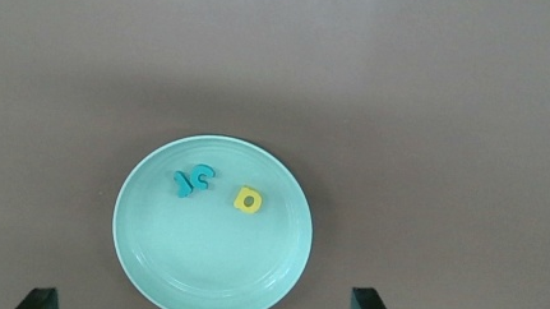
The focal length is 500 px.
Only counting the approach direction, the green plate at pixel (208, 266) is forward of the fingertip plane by 34 centimeters.
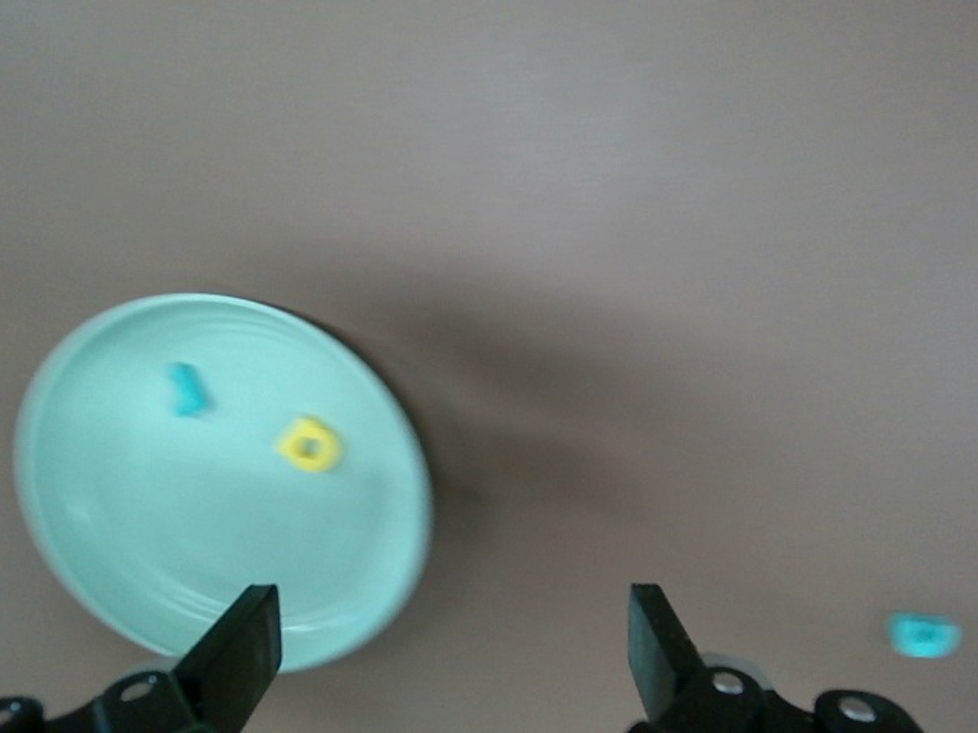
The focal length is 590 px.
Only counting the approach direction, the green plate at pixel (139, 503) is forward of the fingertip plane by 14 centimeters.
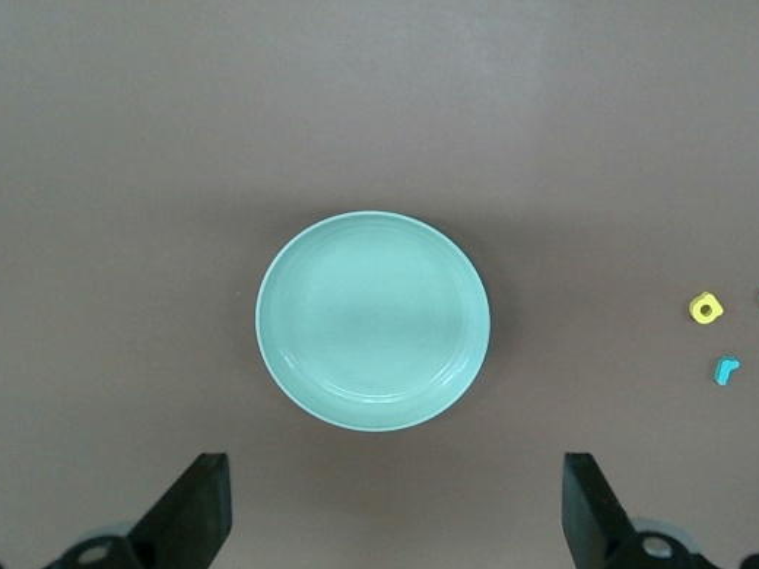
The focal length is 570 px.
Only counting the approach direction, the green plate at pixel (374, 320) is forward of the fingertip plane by 33 centimeters.
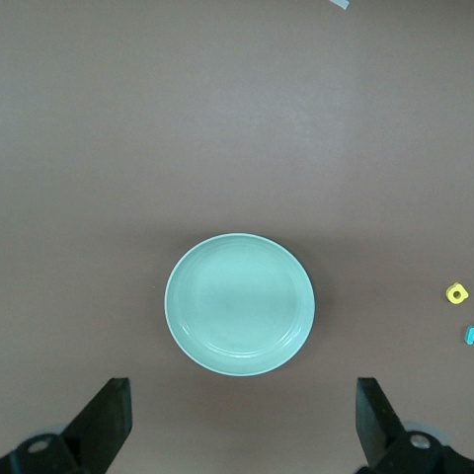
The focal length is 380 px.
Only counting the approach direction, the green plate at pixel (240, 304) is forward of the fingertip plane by 36 centimeters.
